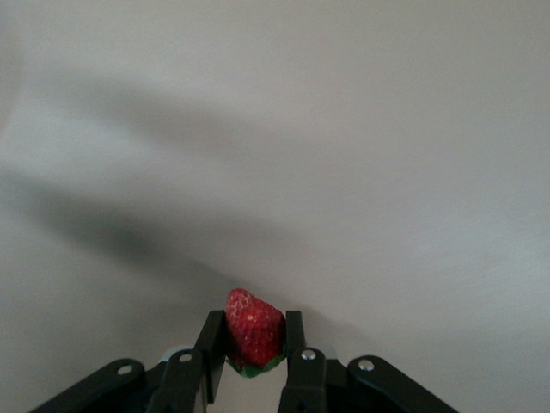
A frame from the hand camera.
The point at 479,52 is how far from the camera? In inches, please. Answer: 8.2 in
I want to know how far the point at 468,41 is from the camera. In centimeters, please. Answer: 21.0 cm
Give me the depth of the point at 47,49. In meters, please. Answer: 0.269 m
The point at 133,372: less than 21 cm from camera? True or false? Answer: True
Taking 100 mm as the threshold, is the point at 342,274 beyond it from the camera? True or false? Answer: True
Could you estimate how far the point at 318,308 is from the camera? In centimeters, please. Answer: 21.1 cm
